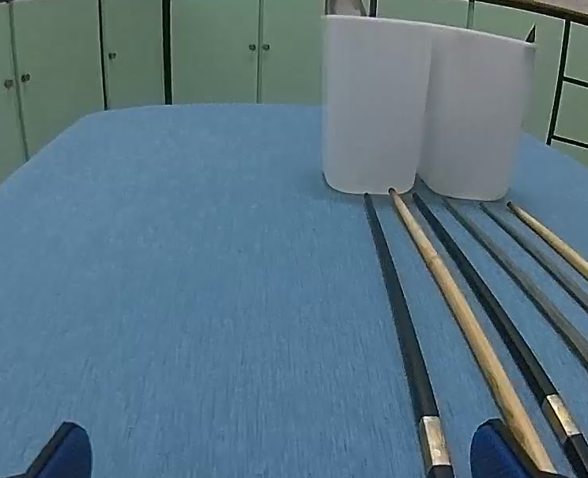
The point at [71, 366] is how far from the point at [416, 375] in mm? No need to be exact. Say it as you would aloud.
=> One hundred thirty-one millimetres.
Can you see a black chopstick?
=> Yes.
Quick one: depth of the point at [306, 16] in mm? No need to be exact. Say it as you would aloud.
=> One thousand seven hundred eighty-five millimetres.
